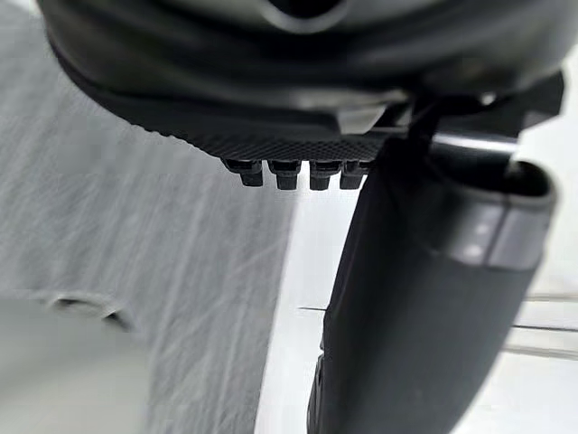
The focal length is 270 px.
### Depth reading at the point at (438, 222), in inches?
Somewhere near 2in.

### Check whether the point at (73, 281) lies at a greater depth than the point at (250, 335).
No.

### Is the point at (5, 54) out past 10in from the camera?
Yes.

### Can you tell how far the point at (35, 87) is from the camera, in inches?
I'd say 20in.

